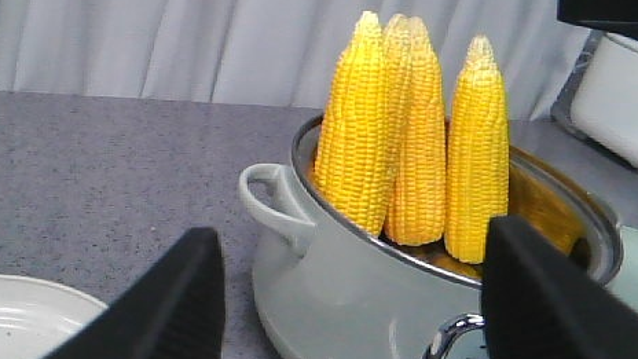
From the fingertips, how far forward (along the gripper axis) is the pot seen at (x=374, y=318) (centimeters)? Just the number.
21.9
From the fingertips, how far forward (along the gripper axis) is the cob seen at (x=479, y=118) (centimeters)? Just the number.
38.9
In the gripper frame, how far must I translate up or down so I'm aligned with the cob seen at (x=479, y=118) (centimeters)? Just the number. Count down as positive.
13.6
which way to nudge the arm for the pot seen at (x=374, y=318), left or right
right
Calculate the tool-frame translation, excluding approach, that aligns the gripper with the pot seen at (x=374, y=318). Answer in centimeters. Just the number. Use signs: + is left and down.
(-1.8, 18.8)
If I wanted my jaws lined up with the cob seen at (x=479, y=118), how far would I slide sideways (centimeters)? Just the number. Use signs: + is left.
-11.0
